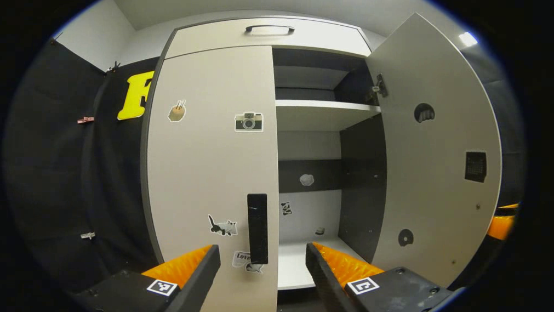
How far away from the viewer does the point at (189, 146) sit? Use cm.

29 centimetres.

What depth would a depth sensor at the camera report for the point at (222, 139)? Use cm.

29 centimetres.

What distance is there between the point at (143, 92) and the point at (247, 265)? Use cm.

93 centimetres.

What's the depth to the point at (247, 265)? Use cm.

28 centimetres.

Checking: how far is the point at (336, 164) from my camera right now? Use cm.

62 centimetres.

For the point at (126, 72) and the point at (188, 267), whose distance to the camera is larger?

The point at (126, 72).

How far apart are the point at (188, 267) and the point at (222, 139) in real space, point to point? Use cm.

24 centimetres.

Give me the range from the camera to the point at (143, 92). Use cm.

64 centimetres.

